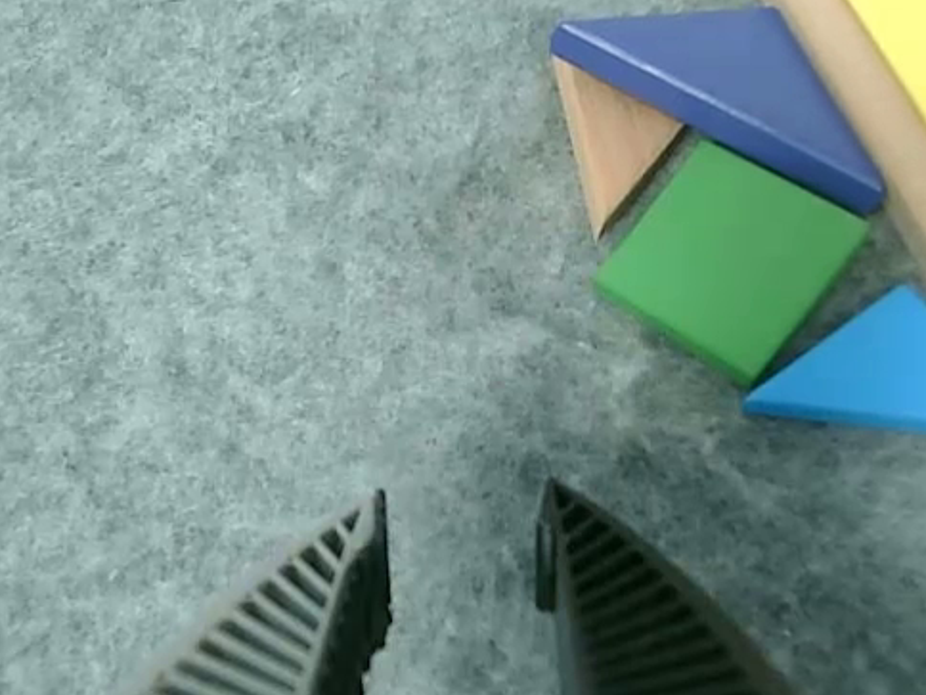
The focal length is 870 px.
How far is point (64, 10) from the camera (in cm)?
20.8
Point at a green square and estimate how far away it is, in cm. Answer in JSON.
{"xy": [733, 261], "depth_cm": 14.8}
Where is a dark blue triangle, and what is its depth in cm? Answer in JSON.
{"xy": [733, 79], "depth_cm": 15.6}
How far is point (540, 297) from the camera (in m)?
0.164
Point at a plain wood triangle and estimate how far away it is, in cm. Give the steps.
Position in the image: (618, 136)
Opposite edges: (573, 147), (679, 123)
Apparent size = sqrt((679 - 573)^2 + (147 - 123)^2) = 109 px
Physical size: about 2.0 cm
Depth = focal length * physical size / apparent size = 870 * 2.0 / 109 = 16.0 cm
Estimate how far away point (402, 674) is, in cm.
15.4
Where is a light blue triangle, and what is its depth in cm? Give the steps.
Position in the image: (905, 376)
Opposite edges: (899, 429), (915, 289)
Apparent size = sqrt((915 - 899)^2 + (429 - 289)^2) = 141 px
Physical size: about 2.3 cm
Depth = focal length * physical size / apparent size = 870 * 2.3 / 141 = 14.2 cm
